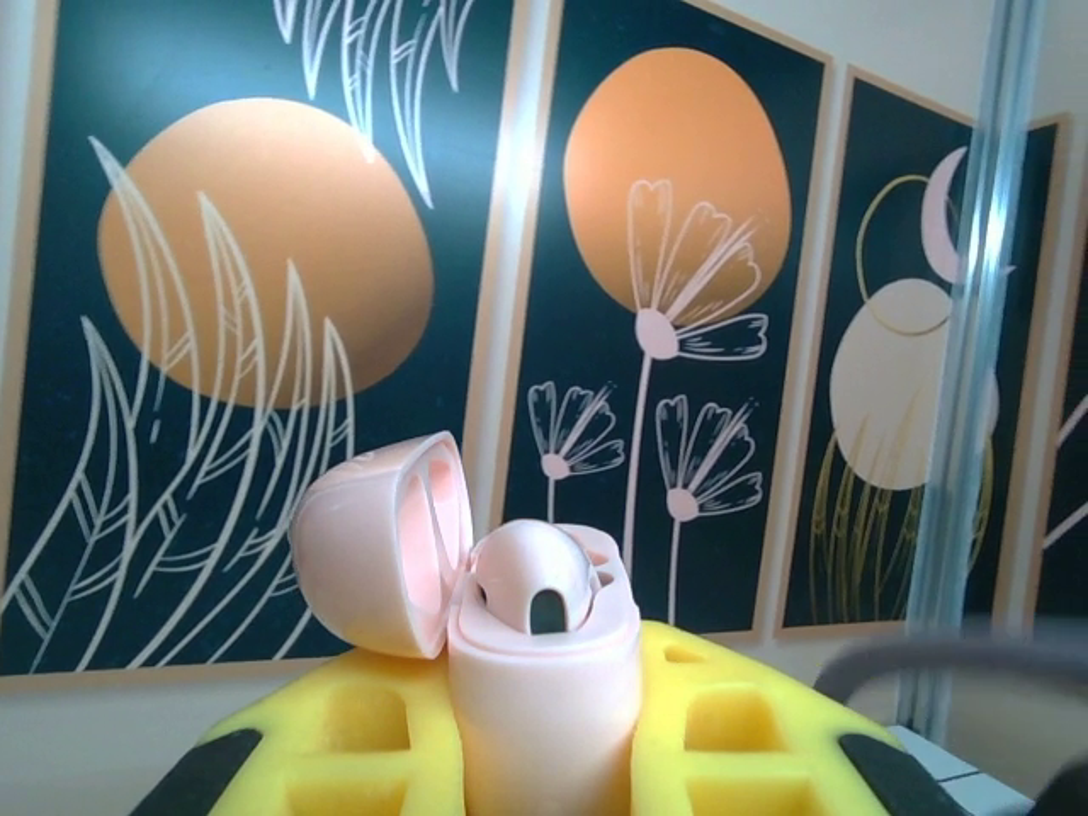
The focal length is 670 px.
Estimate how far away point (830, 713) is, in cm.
6.6
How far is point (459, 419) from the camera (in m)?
0.568
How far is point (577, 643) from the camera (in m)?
0.063
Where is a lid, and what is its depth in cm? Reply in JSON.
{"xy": [383, 526], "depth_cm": 6.8}
